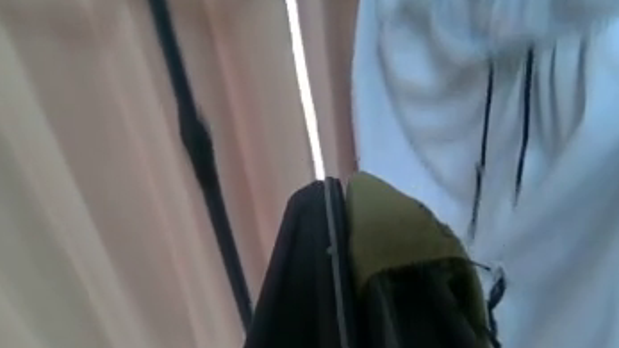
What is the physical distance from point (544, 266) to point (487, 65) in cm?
18.7

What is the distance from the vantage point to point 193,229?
944 mm

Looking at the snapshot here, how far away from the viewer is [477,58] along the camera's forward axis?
0.533 meters

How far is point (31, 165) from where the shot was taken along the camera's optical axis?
2.816ft

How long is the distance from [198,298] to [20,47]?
0.524 m

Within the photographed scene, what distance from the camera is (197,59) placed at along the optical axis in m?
0.776

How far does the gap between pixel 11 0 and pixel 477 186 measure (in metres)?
0.587

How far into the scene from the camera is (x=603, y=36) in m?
0.412

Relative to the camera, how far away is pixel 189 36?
2.470 feet

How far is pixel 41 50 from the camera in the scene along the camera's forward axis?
75.0 cm

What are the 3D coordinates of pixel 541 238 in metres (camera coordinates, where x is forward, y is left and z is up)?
(0.505, -0.201, -0.057)

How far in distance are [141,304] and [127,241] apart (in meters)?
0.165

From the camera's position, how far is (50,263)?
0.986 meters

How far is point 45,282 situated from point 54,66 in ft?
1.459

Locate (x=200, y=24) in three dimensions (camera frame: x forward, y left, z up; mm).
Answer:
(742, 138, 187)

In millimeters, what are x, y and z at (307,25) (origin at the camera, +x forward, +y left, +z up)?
(774, 4, 191)

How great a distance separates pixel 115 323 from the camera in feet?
3.603

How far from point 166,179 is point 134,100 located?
0.139 meters
